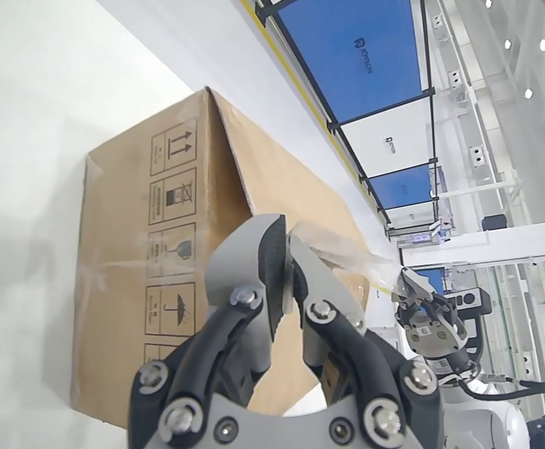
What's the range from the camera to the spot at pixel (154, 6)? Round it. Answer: 124 cm
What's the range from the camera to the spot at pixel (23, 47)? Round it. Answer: 24 cm
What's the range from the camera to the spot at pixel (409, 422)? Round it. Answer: 6 cm
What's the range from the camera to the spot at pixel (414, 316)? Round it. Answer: 38 cm
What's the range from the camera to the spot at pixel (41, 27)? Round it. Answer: 26 cm
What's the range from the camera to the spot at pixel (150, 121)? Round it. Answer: 23 cm
